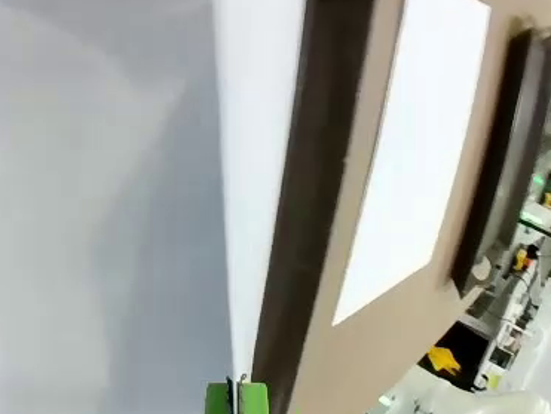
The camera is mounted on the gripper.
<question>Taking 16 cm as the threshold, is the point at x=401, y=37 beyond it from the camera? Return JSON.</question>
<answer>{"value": true}</answer>
